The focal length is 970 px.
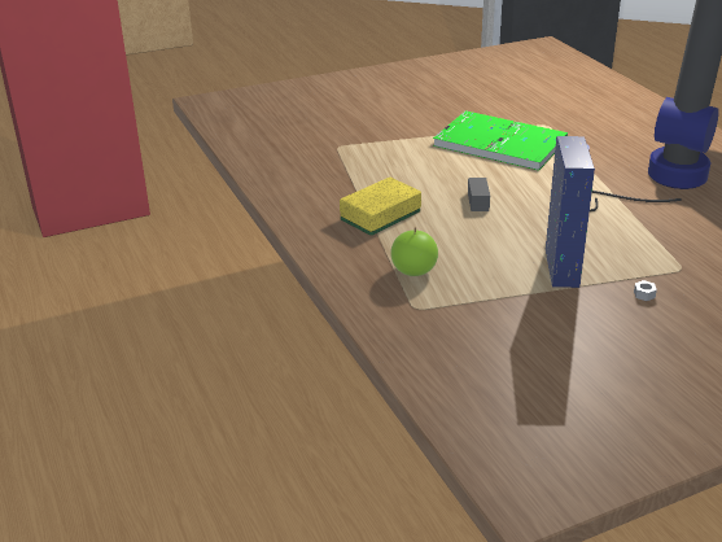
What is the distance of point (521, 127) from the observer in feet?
5.493

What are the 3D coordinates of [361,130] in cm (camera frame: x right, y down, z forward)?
(0.1, -24.9, 171.2)

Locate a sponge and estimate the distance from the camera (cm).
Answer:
[380,205], 140.2 cm

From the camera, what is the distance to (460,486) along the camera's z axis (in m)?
0.981

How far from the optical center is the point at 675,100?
4.850 ft

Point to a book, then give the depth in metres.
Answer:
[499,140], 1.631 metres

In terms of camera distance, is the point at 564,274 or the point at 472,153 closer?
the point at 564,274

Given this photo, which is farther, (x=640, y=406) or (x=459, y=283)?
(x=459, y=283)

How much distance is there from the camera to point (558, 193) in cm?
123.8

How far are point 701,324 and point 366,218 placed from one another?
19.15 inches

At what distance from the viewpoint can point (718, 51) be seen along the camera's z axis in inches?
56.37

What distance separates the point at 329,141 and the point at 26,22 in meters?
1.090

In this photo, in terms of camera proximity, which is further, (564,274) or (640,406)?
(564,274)

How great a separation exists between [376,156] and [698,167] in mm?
522

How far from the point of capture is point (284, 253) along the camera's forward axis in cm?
138.1

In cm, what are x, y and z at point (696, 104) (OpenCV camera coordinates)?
(51.7, -25.7, 145.8)

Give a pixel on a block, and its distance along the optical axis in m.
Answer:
(478, 195), 1.442 m

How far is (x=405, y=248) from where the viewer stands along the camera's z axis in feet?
4.177

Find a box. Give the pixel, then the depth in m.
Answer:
(569, 210), 1.213 m

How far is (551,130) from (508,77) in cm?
29.6

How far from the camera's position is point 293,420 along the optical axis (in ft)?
6.622
